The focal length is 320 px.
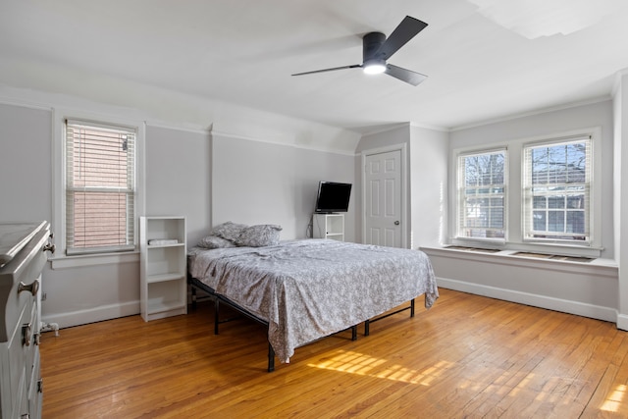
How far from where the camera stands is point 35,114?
10.4ft

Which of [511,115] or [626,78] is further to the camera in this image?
[511,115]

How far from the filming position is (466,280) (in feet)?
15.2

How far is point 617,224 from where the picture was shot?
11.3 ft

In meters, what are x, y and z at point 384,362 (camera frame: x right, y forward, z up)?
(0.57, 2.55, -1.23)

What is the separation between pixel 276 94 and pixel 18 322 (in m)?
3.48

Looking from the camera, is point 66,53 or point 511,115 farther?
point 511,115

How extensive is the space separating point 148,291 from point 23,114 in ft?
7.29

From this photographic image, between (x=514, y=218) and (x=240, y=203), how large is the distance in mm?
4014

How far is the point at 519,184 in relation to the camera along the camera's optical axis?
461cm

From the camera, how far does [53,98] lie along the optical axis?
3.24m

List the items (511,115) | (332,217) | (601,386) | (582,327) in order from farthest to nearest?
(332,217), (511,115), (582,327), (601,386)

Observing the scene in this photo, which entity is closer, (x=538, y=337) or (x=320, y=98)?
(x=538, y=337)

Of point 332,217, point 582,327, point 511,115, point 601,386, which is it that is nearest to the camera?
point 601,386

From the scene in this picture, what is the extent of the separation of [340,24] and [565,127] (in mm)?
3650

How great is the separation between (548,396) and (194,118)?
437 cm

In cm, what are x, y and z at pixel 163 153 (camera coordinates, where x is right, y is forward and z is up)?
(-185, 390, 69)

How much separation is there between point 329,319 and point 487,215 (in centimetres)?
368

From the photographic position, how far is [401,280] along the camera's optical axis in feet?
10.6

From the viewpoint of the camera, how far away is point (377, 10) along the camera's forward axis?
2158 millimetres

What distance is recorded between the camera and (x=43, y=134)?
10.5 ft

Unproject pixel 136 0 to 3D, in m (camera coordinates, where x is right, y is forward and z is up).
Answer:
(-1.15, 2.05, 1.35)

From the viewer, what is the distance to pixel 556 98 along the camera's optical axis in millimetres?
3936
